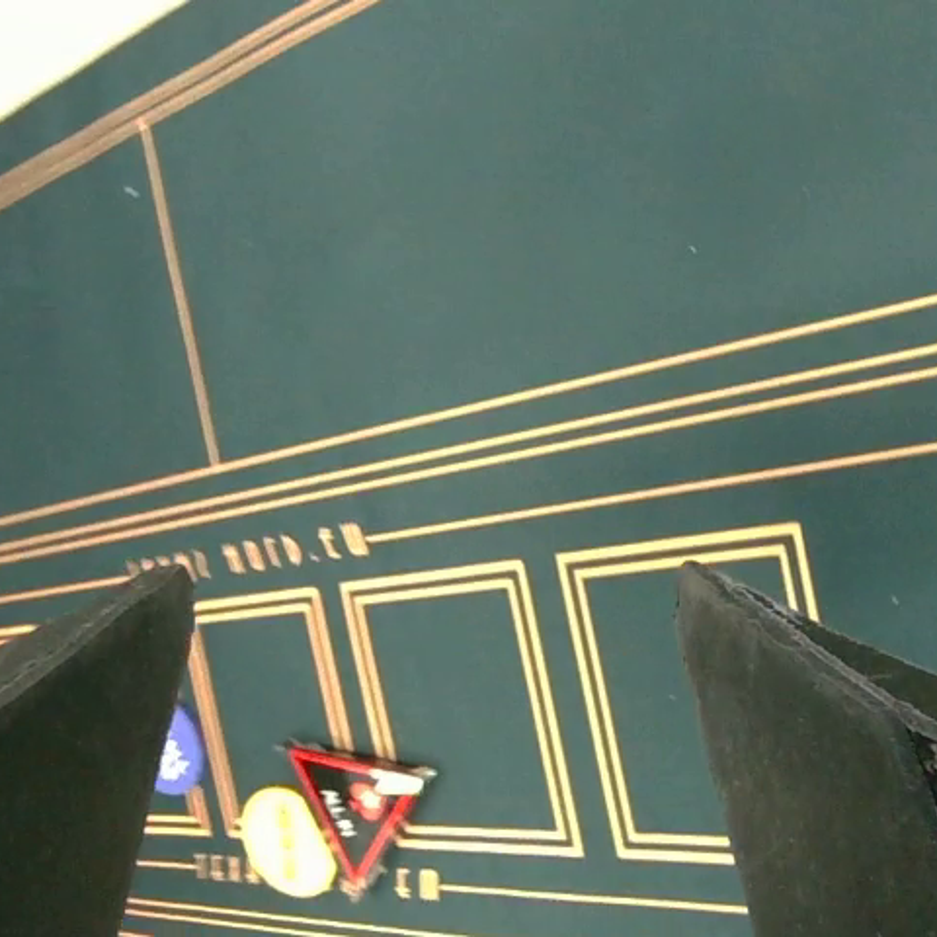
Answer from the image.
The off-center distance of the yellow disc from the gripper centerline is 6.1 centimetres to the left.
The straight-line distance between the gripper tips and the red triangle marker is 21.8 centimetres.
In the pointing direction, the distance still to close between the jaws and the yellow disc is 5.0 centimetres.
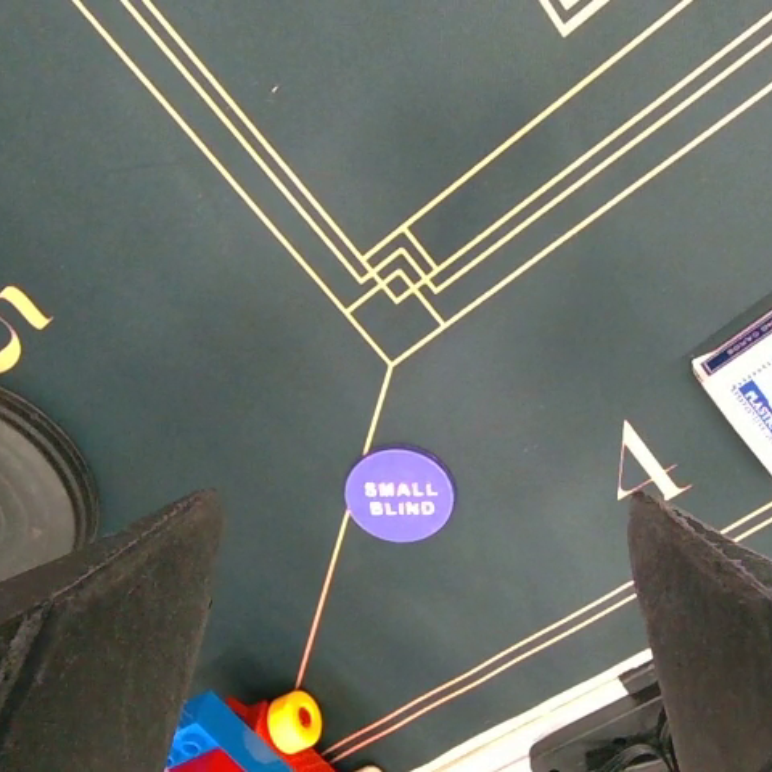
The off-center distance of the yellow disc from the gripper centerline is 7.5 centimetres to the left.
In the pointing direction, the distance still to close between the jaws and the yellow disc is 2.7 centimetres.
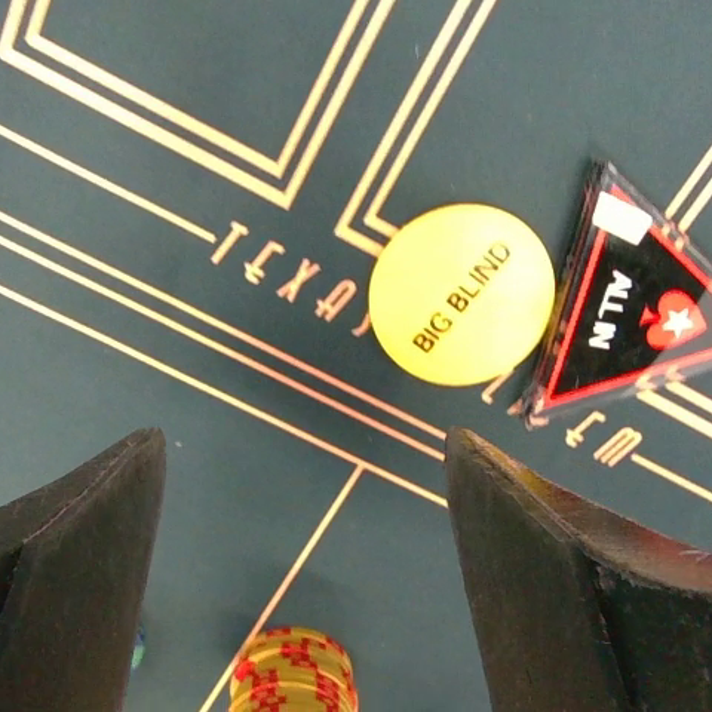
The off-center distance of the yellow disc at (x=460, y=295) from the gripper centerline is 4.2 centimetres to the right.
In the pointing direction, the distance still to close between the jaws and the triangle marker is 3.8 centimetres.
